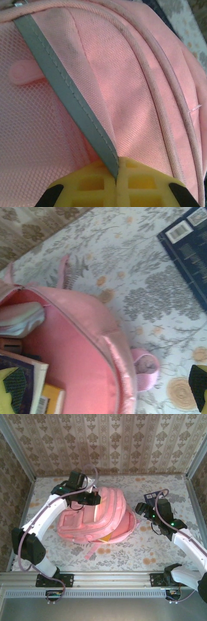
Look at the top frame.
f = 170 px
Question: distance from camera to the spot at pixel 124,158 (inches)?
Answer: Approx. 3.3 in.

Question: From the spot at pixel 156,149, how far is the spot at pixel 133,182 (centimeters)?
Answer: Approx. 6.2 cm.

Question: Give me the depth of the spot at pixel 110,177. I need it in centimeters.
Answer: Approx. 6.8 cm.

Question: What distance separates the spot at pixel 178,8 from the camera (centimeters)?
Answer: Approx. 52.5 cm.

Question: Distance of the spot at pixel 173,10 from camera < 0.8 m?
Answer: Yes.

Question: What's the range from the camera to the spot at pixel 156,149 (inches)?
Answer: Approx. 4.9 in.

